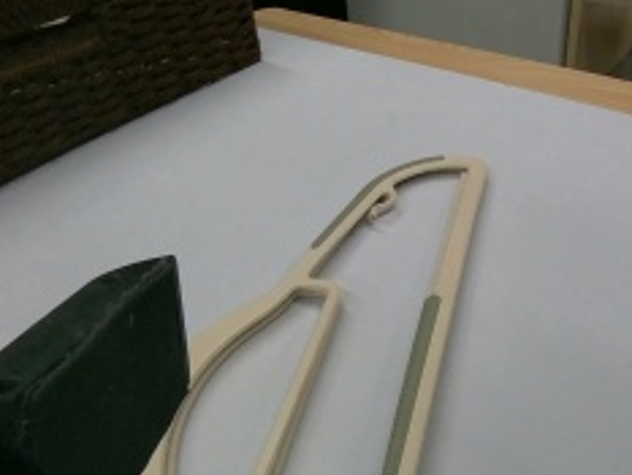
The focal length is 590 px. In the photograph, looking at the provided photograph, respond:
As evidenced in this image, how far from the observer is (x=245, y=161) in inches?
17.24

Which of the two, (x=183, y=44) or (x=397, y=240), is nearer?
(x=397, y=240)

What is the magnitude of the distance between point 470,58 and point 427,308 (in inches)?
14.04

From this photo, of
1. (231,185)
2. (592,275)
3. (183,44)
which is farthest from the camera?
(183,44)

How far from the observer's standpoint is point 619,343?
10.12 inches

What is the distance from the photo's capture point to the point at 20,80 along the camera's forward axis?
44.1 cm

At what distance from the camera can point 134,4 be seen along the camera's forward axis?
0.475m

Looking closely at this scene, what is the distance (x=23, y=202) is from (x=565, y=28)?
1379 millimetres

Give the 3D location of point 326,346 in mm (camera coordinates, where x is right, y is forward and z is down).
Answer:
(6, 290, 53)

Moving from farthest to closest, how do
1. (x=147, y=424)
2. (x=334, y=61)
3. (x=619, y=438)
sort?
(x=334, y=61) → (x=619, y=438) → (x=147, y=424)

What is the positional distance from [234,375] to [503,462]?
12.9 cm

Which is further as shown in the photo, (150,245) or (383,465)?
(150,245)

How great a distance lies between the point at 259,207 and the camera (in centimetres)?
39.1

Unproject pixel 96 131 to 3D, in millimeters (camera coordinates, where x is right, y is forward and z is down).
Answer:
(-170, 492, -83)

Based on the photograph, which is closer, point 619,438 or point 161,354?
point 161,354

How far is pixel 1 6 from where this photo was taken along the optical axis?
16.42 inches

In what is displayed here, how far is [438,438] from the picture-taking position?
0.788 feet

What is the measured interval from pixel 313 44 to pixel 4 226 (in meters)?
0.327

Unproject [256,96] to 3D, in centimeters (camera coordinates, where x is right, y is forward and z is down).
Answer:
(-4.9, 52.2, -12.2)

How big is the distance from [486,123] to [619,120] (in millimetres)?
96

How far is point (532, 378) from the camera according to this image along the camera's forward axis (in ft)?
0.828

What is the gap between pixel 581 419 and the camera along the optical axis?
0.762 ft

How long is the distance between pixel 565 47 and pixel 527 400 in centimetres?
143.1
